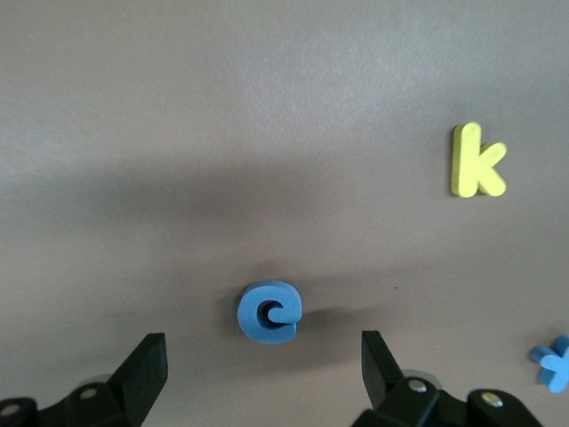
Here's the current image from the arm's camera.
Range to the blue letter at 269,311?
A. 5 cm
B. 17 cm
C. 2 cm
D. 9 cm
B. 17 cm
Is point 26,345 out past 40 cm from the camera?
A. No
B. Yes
A. No
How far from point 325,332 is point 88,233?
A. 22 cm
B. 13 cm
B. 13 cm
